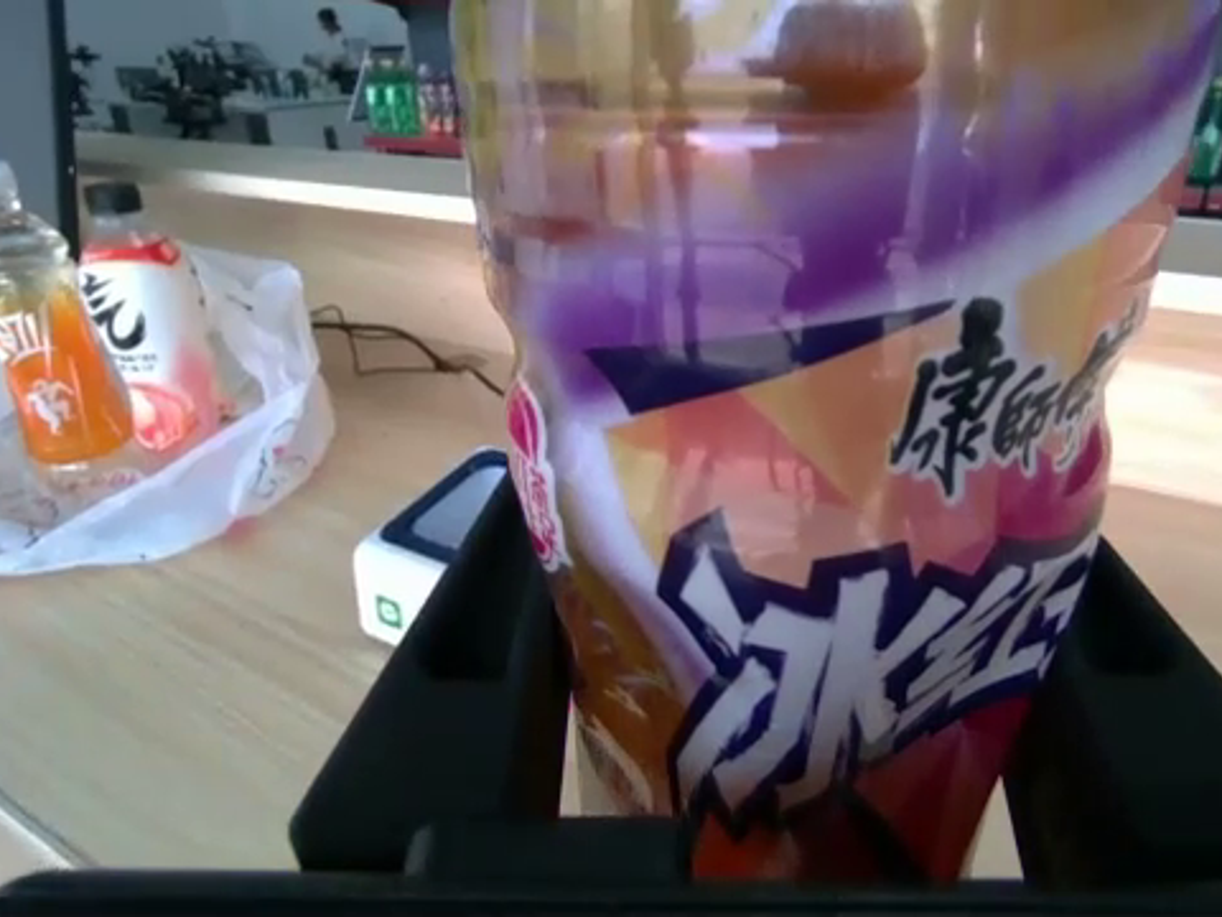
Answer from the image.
**If the frame stays fixed, which way must the picture move to put the bottle at <141, 289> in the centre, left or right?**
right

**If this image were split down the middle into two tiles, which tile would lack the bottle at <141, 289>, left or right?**
right

